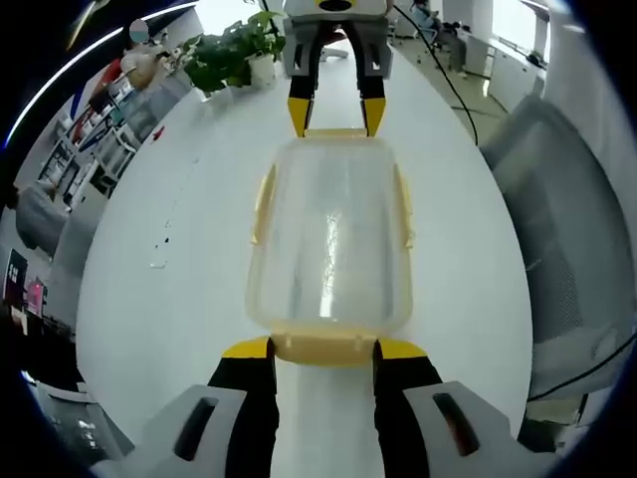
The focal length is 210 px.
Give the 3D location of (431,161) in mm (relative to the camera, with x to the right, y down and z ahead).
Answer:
(177, -128, 298)

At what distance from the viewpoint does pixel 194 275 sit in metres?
0.28

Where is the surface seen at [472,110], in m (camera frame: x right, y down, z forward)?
(1.620, -1.415, 1.539)

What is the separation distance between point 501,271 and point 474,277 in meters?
0.05

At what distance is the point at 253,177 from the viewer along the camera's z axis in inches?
13.62

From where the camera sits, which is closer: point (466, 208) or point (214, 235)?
point (466, 208)

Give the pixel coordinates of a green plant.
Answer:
(234, 50)

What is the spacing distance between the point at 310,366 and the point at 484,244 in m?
0.27

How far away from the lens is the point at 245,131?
0.42 meters

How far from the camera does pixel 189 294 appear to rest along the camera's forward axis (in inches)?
10.67

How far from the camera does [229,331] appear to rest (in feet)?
0.78

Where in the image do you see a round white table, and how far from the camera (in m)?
(159,330), 0.252 m

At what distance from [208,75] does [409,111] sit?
1.894 ft

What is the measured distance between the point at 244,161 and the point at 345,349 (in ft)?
1.24

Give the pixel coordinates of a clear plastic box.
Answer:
[332,239]

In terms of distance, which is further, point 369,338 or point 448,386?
point 369,338

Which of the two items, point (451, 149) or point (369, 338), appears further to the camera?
point (451, 149)

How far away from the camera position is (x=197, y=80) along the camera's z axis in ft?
1.32

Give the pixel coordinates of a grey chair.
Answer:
(567, 248)

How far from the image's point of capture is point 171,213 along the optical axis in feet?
1.17

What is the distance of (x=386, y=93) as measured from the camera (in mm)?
412
